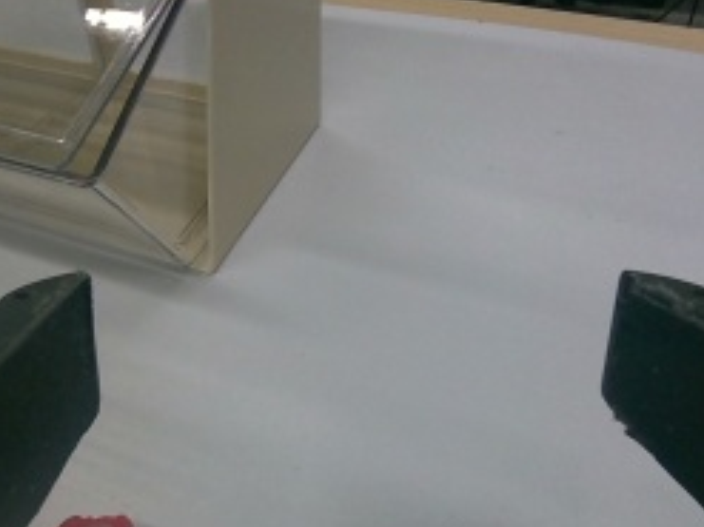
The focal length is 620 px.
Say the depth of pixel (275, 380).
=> ~21.8 centimeters
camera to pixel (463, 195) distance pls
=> ~29.7 centimeters
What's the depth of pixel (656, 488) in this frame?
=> ~19.6 centimeters
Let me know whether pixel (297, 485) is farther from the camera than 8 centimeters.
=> yes
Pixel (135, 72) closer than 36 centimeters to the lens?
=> yes
